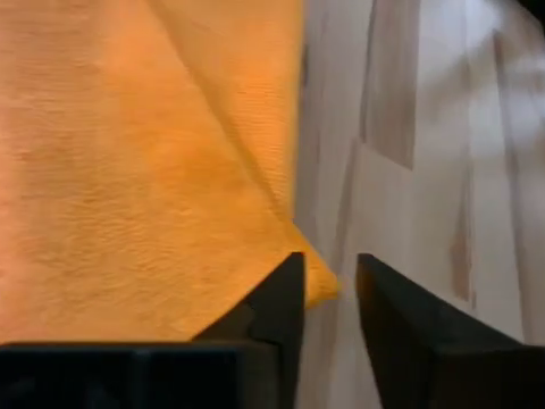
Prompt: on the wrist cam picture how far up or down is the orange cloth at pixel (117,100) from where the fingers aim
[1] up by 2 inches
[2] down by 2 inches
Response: [1] up by 2 inches

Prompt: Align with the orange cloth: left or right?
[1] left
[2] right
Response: [1] left

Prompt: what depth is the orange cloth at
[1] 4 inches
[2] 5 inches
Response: [2] 5 inches

